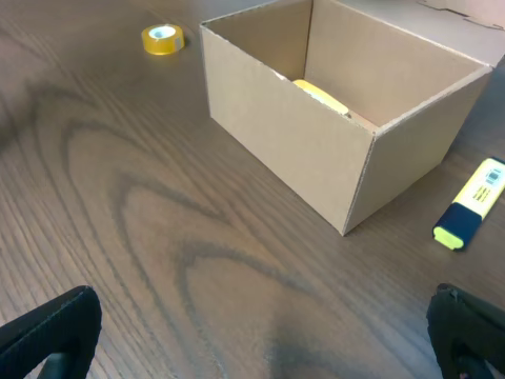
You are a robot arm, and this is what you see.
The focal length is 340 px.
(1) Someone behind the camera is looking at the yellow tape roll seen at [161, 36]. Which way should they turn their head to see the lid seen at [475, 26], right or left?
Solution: right
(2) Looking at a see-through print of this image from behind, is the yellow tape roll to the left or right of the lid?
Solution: right
